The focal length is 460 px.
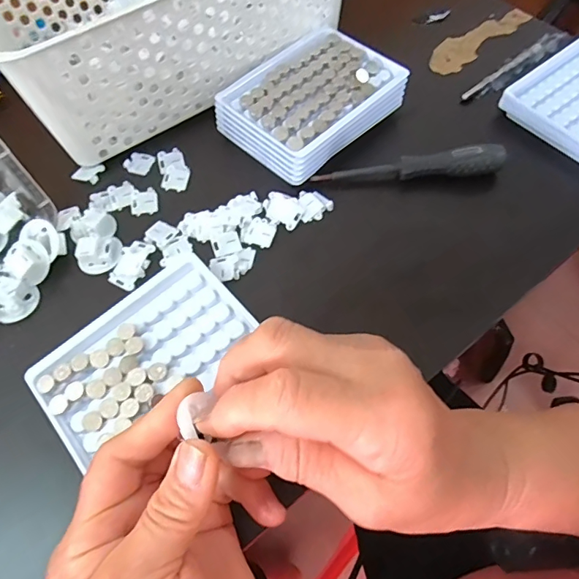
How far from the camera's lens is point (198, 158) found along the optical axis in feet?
1.251

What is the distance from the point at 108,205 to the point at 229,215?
98 mm

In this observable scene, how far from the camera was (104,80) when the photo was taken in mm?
325

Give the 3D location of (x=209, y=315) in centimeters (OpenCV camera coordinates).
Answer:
(-5.3, 1.7, 30.3)

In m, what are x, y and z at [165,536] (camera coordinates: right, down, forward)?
(-0.048, 0.096, 0.178)

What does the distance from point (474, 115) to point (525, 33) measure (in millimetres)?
128

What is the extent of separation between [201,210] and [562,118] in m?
0.294

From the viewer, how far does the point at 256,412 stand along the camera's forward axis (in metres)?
0.175

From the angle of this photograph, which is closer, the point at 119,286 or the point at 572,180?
the point at 119,286

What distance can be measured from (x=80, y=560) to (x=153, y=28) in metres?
0.317

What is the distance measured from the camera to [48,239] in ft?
1.078

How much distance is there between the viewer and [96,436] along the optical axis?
269 mm

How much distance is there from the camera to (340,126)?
0.355 metres

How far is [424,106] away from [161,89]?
225mm

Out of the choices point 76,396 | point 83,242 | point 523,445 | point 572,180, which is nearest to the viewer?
point 523,445

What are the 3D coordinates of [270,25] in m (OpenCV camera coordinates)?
(-0.015, -0.219, 0.381)

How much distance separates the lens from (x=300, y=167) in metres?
0.342

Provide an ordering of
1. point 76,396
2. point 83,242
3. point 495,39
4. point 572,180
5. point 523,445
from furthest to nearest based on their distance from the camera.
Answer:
point 495,39, point 572,180, point 83,242, point 76,396, point 523,445

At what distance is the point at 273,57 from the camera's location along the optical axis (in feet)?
1.300

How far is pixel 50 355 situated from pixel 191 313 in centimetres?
9.0

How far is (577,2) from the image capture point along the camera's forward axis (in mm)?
739

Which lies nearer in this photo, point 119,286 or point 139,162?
point 119,286

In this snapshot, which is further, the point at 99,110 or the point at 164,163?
the point at 164,163
